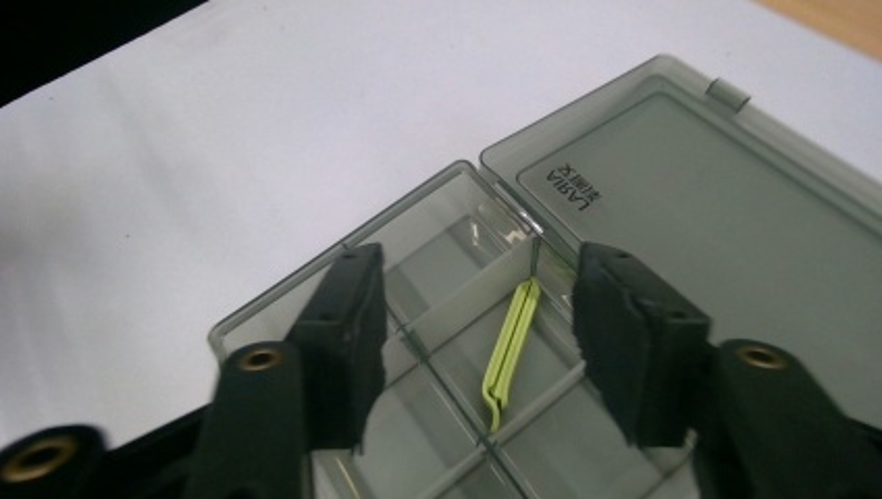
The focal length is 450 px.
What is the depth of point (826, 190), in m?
0.205
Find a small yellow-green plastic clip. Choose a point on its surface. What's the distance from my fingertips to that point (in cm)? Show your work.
Where the fingertips would meet: pixel (476, 275), depth ≈ 11.2 cm
Small yellow-green plastic clip: pixel (516, 327), depth ≈ 19.8 cm
Forward = object depth - fingertip depth = 19.8 - 11.2 = 8.6 cm
Right of the fingertips ≈ 2.5 cm
Down from the fingertips ≈ 2.8 cm
Distance = √(forward² + right² + down²) = √(8.6² + 2.5² + 2.8²) = 9.4 cm
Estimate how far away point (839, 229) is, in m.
0.198
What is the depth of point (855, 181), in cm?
20.3
